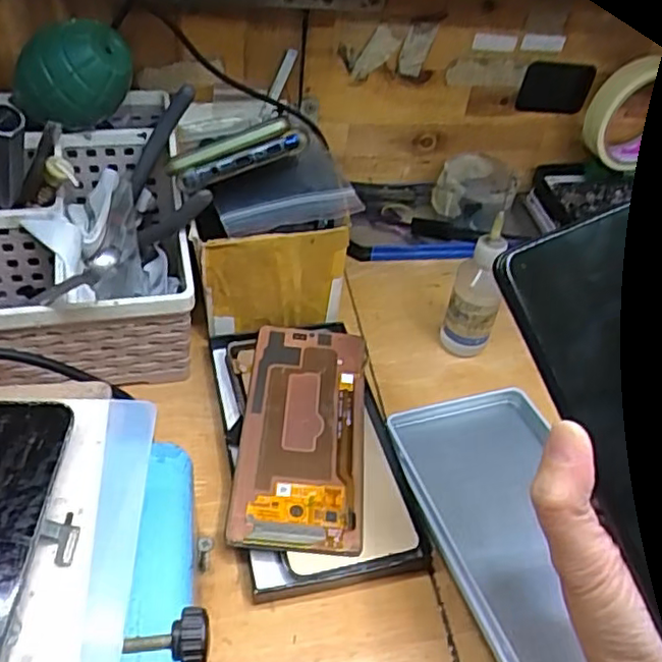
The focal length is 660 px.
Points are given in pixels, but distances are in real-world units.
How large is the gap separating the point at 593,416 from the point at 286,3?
35.9 centimetres

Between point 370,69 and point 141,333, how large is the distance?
26.3 cm

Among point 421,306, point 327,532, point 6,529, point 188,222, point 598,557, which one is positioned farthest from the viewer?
point 421,306

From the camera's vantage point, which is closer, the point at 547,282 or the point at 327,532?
the point at 547,282

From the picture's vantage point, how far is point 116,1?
417 mm

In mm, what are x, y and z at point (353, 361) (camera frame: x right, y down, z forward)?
(15, 19, 426)

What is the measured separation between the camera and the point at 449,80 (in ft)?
1.677

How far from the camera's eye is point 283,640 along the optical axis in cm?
32.0

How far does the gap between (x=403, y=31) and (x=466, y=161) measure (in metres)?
0.131

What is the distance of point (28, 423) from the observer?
0.750 ft

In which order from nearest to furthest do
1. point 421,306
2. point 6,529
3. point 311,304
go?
1. point 6,529
2. point 311,304
3. point 421,306

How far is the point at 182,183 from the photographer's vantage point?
1.211ft

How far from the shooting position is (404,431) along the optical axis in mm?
416

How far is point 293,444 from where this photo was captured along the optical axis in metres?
0.380

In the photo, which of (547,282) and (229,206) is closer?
(547,282)

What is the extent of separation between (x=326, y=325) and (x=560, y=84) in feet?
0.887

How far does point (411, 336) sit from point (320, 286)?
3.25 inches

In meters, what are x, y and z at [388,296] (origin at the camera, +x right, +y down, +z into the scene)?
(0.044, -0.026, 0.501)

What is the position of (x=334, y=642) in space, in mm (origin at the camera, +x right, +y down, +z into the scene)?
(2, 152, 321)

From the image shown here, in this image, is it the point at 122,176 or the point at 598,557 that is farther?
the point at 122,176

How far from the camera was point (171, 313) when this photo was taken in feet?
1.249

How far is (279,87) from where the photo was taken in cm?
49.8

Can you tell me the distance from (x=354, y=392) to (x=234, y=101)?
24.7cm
